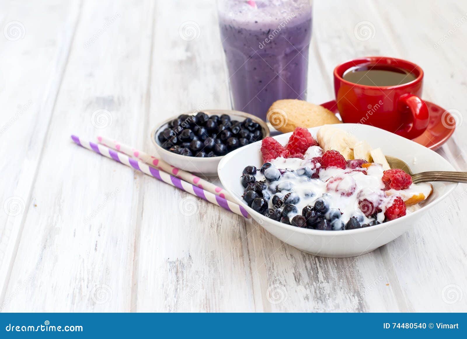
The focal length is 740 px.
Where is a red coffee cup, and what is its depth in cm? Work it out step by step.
Position in the image: (382, 99)
Opposite edges: (334, 81), (428, 115)
Size in the image = sqrt((428 - 334)^2 + (115 - 81)^2) = 100 px
Actual size ≈ 8.7 cm
Distance from the camera = focal length * actual size / size in the image = 740 * 8.7 / 100 = 64.4 cm
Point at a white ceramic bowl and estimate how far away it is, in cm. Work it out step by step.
Position in the image: (341, 237)
Opposite edges: (238, 202), (455, 187)
Size in the image = sqrt((455 - 238)^2 + (202 - 187)^2) = 218 px
Actual size ≈ 15.4 cm
Distance from the camera = focal length * actual size / size in the image = 740 * 15.4 / 218 = 52.3 cm
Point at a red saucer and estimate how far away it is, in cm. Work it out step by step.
Position in the image: (434, 128)
Opposite edges: (321, 104), (453, 130)
Size in the image = sqrt((453 - 321)^2 + (130 - 104)^2) = 135 px
Actual size ≈ 12.0 cm
Distance from the camera = focal length * actual size / size in the image = 740 * 12.0 / 135 = 65.8 cm
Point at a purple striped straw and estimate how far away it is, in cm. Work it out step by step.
Position in the image: (162, 176)
Opposite edges: (71, 137), (251, 216)
Size in the image = sqrt((251 - 71)^2 + (216 - 137)^2) = 197 px
Actual size ≈ 16.9 cm
Distance from the camera = focal length * actual size / size in the image = 740 * 16.9 / 197 = 63.5 cm
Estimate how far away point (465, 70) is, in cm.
78.6
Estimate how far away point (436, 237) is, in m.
0.557
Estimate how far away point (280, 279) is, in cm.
53.2
